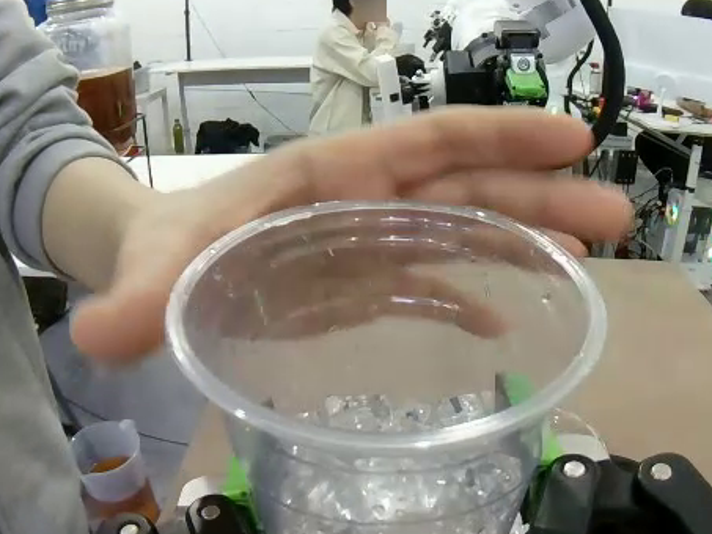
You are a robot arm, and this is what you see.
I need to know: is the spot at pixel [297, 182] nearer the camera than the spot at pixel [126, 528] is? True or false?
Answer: False
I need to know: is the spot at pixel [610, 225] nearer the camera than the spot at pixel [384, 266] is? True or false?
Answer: False
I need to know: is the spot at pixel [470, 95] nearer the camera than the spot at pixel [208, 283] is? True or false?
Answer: False
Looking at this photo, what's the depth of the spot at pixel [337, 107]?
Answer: 218.7 cm
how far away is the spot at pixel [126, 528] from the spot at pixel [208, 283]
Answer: 5.5 cm
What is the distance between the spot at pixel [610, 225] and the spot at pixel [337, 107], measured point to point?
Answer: 210.3 cm
